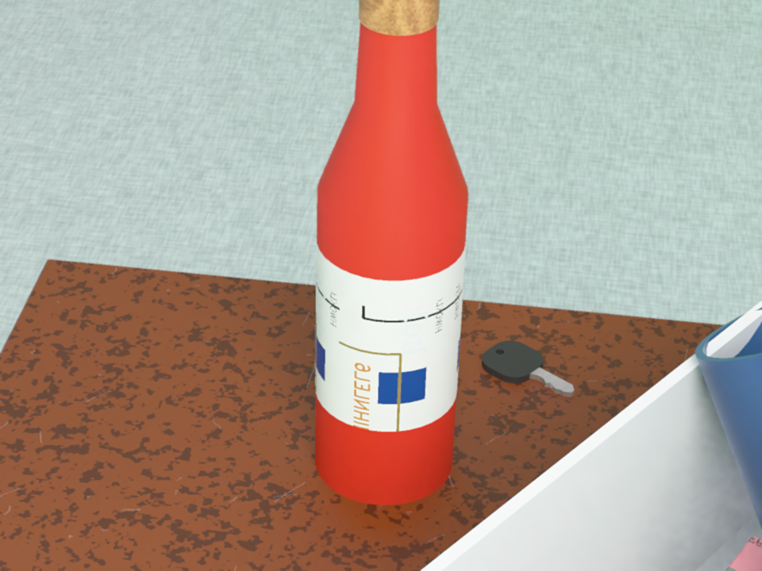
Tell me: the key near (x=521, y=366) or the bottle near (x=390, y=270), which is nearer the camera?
The bottle
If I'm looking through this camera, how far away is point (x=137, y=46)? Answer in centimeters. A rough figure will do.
About 285 centimeters
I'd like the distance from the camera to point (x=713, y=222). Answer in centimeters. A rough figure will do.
About 249 centimeters
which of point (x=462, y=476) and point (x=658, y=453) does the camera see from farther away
Point (x=462, y=476)
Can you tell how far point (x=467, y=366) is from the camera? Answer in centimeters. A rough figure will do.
About 90 centimeters
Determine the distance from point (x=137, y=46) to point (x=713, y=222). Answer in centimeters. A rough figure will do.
About 91 centimeters
